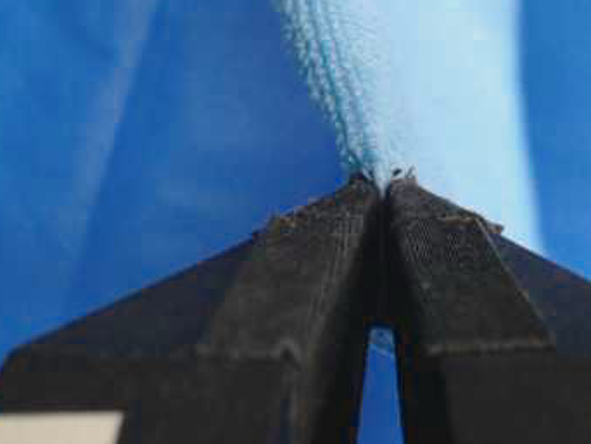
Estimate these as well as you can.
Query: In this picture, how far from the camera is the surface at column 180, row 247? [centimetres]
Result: Approximately 34.8 centimetres.
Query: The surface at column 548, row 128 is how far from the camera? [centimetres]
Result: Approximately 34.5 centimetres.
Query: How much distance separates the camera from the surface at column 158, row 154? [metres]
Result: Approximately 0.361 metres.
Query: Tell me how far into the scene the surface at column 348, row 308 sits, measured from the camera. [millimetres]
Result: Approximately 128 millimetres.
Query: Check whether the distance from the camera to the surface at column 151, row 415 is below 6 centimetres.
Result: No.
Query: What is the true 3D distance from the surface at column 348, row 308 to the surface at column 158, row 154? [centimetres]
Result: Approximately 24.0 centimetres.
